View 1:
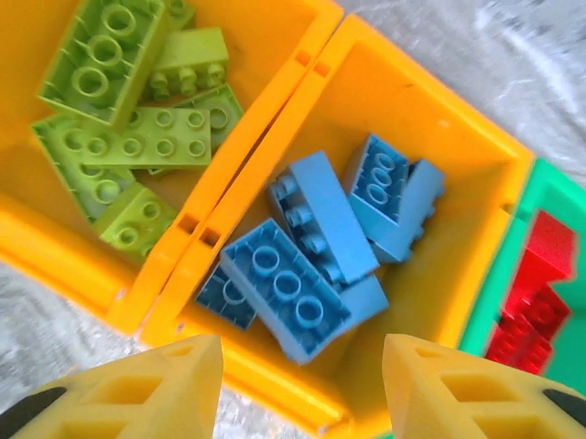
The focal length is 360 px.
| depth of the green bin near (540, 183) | 7.1 inches |
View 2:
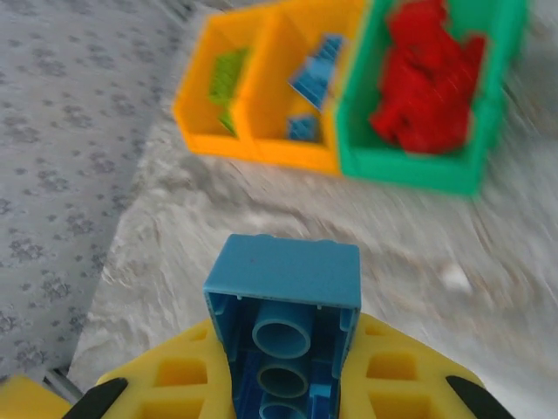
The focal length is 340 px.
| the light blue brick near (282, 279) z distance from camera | 2.8 inches |
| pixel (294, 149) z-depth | 14.1 inches |
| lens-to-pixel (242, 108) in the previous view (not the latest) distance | 8.8 inches |
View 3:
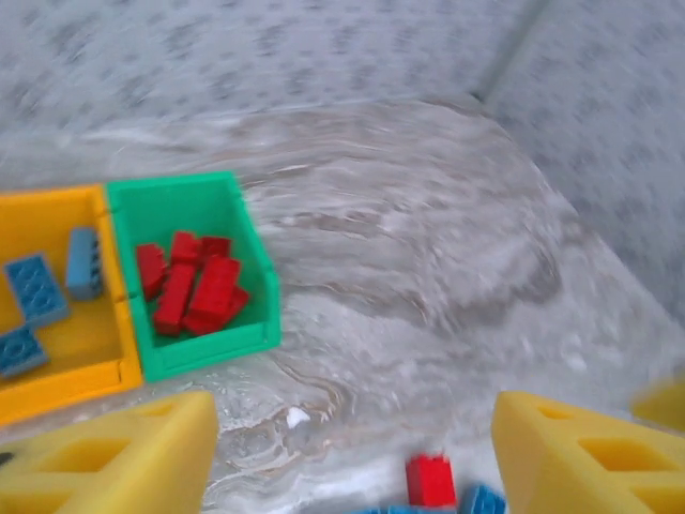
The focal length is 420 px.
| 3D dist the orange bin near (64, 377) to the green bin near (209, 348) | 4.2 inches |
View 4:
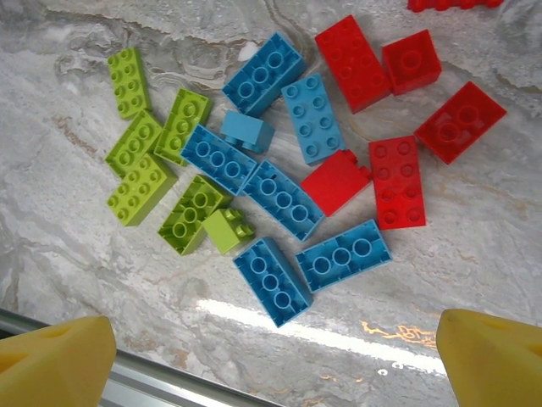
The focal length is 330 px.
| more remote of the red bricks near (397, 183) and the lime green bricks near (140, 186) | The lime green bricks |
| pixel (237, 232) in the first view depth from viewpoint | 8.3 inches |
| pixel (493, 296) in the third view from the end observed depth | 10.4 inches |
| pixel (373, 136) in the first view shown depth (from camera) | 8.5 inches |
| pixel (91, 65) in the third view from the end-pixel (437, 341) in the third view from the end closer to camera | Pixel (437, 341) in the third view from the end |
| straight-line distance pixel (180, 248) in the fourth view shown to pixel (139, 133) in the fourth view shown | 4.5 inches |
